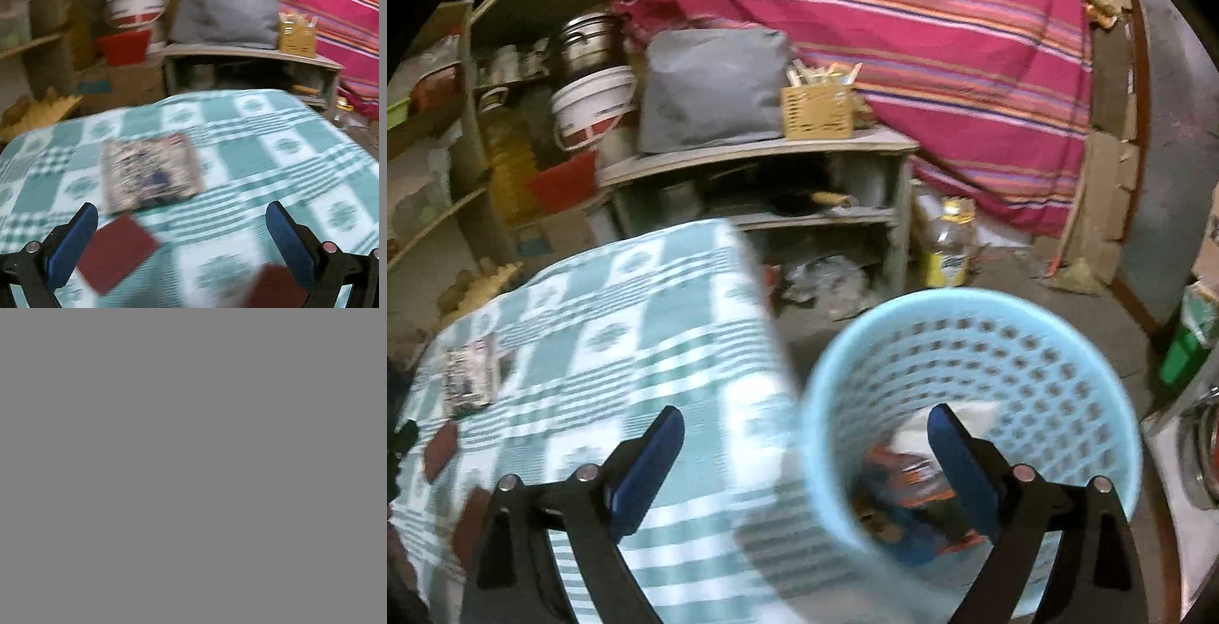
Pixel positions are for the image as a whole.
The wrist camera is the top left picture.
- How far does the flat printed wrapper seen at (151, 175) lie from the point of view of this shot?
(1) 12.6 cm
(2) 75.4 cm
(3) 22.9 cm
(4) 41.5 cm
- 3
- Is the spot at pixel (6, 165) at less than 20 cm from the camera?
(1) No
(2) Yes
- 1
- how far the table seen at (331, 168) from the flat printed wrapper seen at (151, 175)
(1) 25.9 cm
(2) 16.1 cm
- 1
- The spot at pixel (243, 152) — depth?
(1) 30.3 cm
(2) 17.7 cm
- 1
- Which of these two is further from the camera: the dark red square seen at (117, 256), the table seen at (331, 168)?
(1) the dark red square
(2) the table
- 2
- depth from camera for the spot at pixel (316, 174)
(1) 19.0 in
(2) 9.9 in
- 2
